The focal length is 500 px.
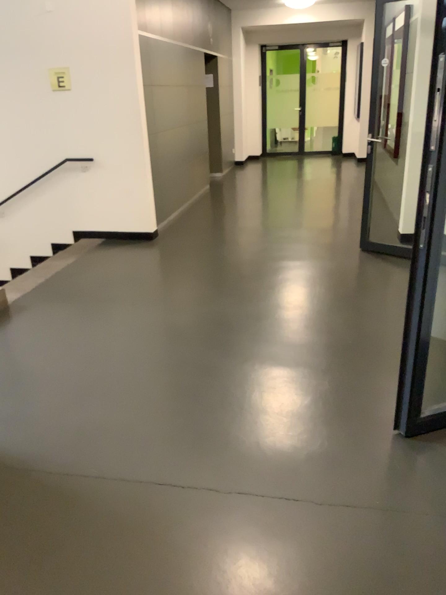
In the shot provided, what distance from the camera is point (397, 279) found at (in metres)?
4.17

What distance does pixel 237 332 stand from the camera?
334cm

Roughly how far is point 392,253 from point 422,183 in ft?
9.73

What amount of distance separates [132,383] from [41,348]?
0.81 meters

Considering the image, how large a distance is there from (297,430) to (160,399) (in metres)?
0.74

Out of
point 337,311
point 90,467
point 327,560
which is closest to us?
point 327,560

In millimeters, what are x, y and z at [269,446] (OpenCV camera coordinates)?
(213, 698, 2232)

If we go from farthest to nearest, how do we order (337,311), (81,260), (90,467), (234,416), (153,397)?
1. (81,260)
2. (337,311)
3. (153,397)
4. (234,416)
5. (90,467)

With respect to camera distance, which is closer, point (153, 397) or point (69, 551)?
point (69, 551)

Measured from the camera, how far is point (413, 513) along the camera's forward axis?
1850 mm

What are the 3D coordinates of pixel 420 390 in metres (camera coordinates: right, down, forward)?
(0.88, 0.44, 2.19)

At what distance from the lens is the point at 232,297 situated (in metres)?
3.92

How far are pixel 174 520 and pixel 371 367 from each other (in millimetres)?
1505

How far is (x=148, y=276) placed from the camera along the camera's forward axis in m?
4.45

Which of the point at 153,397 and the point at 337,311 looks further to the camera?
the point at 337,311

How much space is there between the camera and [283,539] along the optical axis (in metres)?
1.77

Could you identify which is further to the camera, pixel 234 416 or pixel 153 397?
pixel 153 397

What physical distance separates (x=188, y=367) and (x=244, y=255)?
218 cm

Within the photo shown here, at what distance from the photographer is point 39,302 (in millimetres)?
3996

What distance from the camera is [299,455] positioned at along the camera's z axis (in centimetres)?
216

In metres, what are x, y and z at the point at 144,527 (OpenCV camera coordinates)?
(-0.29, 0.88, 1.84)

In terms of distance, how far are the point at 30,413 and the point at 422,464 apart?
188cm

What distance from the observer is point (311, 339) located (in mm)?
3207
